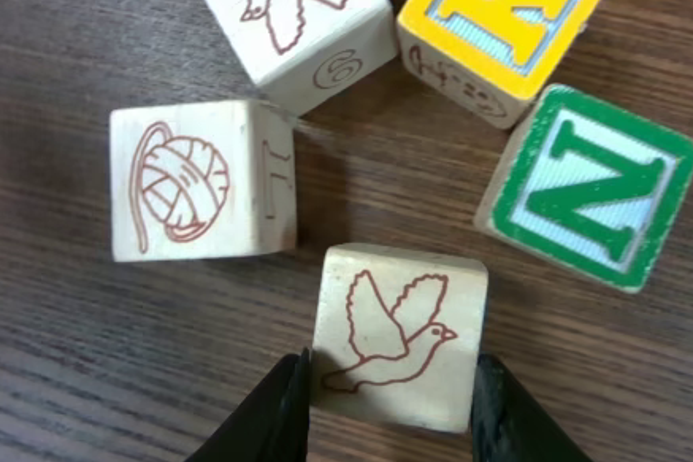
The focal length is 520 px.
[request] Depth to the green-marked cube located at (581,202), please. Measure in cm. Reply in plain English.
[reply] Along the camera's viewing axis, the green-marked cube located at (581,202) is 9.1 cm out.
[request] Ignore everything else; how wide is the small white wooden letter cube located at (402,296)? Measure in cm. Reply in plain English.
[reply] A gripper closing on the small white wooden letter cube located at (402,296) needs an opening of about 2.9 cm.
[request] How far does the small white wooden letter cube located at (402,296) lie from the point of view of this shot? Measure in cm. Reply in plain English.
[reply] The small white wooden letter cube located at (402,296) lies at roughly 9.3 cm from the camera.
